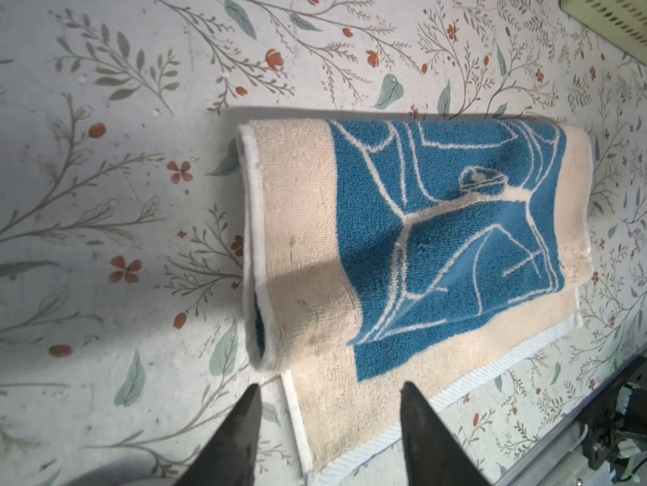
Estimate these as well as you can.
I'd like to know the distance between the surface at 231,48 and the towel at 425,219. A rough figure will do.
roughly 16 cm
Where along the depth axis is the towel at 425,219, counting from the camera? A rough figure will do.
roughly 19 cm
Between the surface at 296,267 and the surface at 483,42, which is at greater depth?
the surface at 483,42
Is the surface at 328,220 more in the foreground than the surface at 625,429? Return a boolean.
true
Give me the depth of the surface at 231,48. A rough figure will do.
roughly 16 cm
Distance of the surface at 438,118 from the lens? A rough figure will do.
roughly 23 cm
